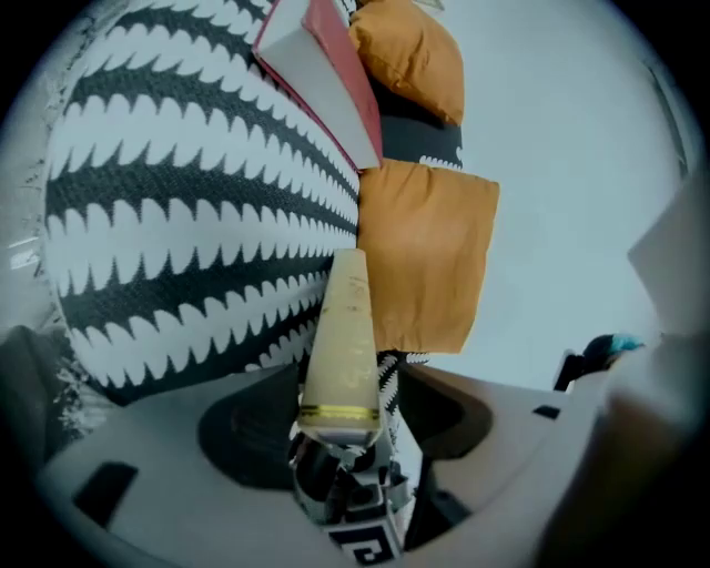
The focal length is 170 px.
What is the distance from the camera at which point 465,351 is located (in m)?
0.60

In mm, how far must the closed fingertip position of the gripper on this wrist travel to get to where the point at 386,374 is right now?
471

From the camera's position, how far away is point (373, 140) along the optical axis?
20.7 cm

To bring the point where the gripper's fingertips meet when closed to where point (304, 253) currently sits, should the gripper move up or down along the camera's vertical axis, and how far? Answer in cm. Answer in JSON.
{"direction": "up", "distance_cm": 8.8}

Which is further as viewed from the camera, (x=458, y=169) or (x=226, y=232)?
(x=458, y=169)

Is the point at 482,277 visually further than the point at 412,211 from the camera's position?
Yes

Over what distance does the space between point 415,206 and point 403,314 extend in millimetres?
237

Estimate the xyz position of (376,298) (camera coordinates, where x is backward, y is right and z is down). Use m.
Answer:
(-0.363, 0.049, 0.034)

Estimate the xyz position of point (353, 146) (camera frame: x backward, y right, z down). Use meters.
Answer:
(-0.212, -0.001, -0.206)

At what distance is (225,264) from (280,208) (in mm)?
69

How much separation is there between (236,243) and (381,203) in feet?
0.94

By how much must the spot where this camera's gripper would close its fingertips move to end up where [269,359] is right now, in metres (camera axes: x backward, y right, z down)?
(-0.039, -0.093, 0.023)

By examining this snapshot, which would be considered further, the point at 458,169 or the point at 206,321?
the point at 458,169

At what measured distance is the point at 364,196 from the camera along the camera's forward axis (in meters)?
0.33

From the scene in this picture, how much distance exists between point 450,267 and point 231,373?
0.41 metres

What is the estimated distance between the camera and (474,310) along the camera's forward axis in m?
0.39

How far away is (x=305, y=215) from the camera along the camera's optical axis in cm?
17.3

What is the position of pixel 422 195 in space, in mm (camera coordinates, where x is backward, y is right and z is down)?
(-308, 140, -181)

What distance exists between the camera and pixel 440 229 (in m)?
0.32

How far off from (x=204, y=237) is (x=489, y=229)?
1.624ft

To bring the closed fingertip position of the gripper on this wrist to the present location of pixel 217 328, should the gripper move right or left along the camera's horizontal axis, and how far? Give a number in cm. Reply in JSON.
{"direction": "left", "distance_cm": 10.6}

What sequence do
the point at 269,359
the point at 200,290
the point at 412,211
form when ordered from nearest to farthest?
the point at 200,290 → the point at 269,359 → the point at 412,211

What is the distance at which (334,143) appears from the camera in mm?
193

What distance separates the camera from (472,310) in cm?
38.6

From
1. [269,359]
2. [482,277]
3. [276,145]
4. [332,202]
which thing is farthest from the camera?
[482,277]

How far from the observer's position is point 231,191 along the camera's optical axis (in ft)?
0.30

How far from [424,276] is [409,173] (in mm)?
224
